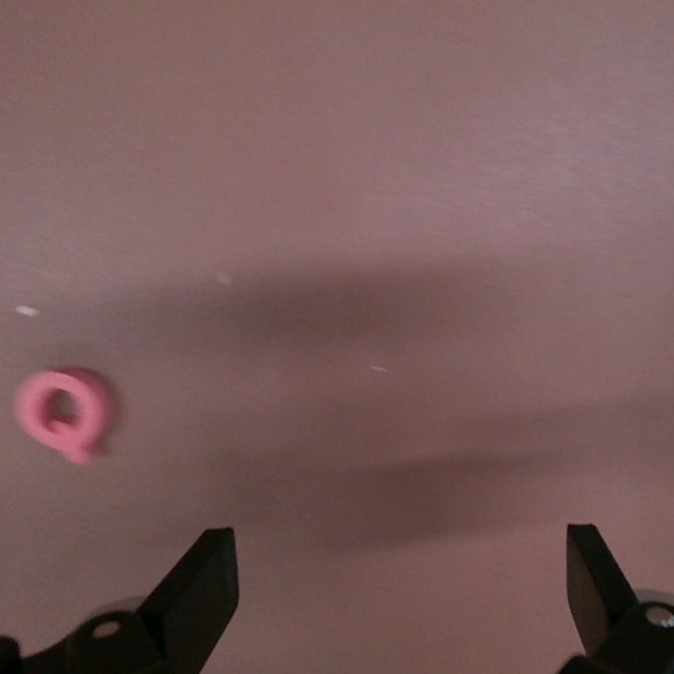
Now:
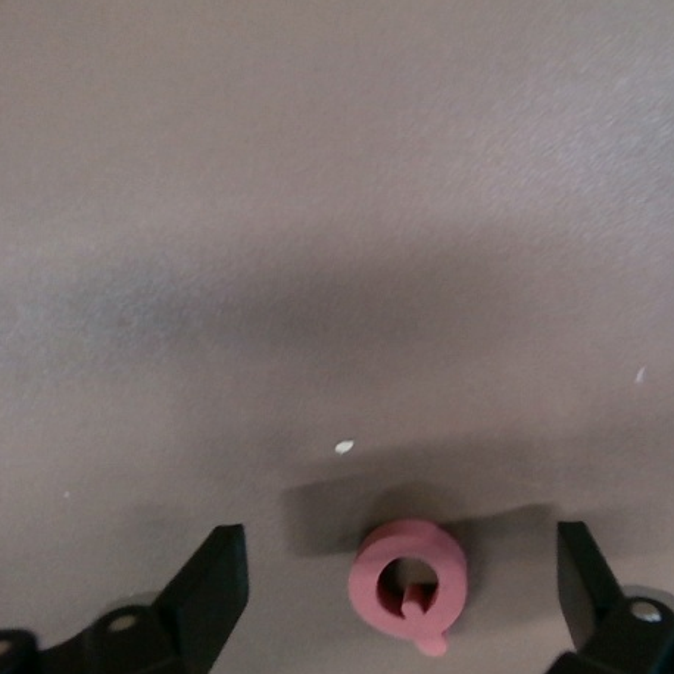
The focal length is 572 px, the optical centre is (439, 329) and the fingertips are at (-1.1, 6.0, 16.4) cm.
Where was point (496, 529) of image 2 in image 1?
[138, 386]
